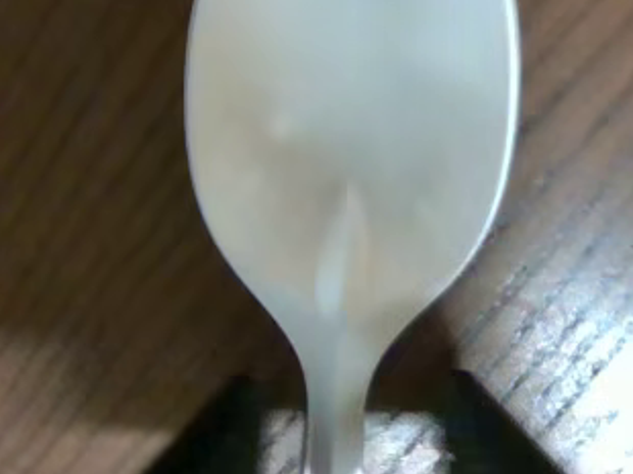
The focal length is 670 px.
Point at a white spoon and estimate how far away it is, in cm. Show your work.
Pixel: (354, 95)
Edges: (197, 187), (501, 187)
Size in pixels = 501 - 197 = 304 px
True size ≈ 3.7 cm
Depth = focal length · true size / size in pixels = 670 · 3.7 / 304 = 8.2 cm
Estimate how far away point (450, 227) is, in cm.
8.3
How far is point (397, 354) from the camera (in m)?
0.10
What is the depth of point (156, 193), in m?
0.09
